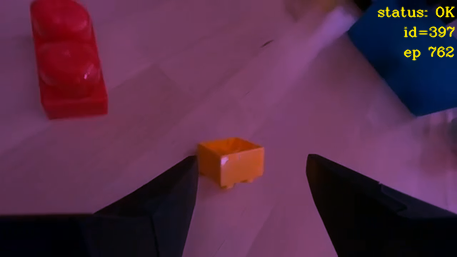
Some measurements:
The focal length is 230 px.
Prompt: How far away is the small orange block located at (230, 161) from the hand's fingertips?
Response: 2.9 cm

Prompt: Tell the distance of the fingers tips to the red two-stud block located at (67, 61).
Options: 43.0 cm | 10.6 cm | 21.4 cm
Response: 10.6 cm

